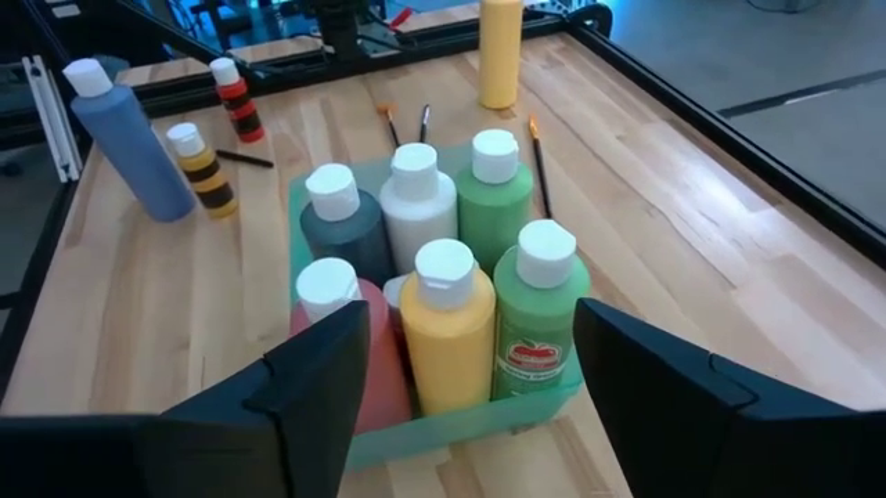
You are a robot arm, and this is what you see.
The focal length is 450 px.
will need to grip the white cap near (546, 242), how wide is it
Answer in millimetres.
about 26 mm
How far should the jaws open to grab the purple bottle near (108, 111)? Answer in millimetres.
about 48 mm
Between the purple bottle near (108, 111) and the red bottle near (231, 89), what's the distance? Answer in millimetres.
about 158 mm
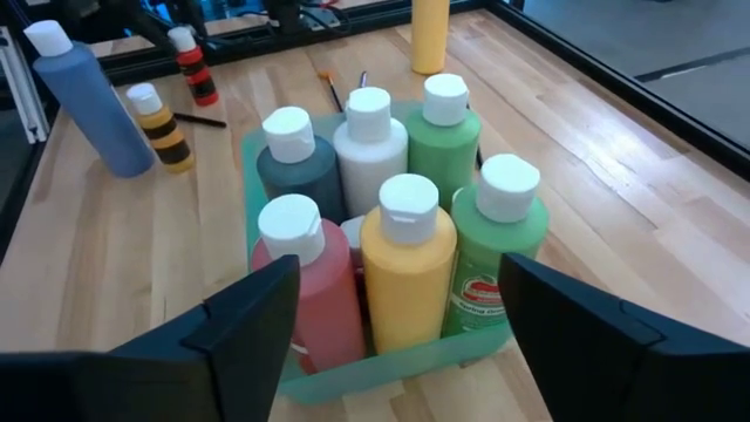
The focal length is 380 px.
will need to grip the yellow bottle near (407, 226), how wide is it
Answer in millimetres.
about 44 mm
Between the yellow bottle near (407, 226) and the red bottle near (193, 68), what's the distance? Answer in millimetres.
about 451 mm
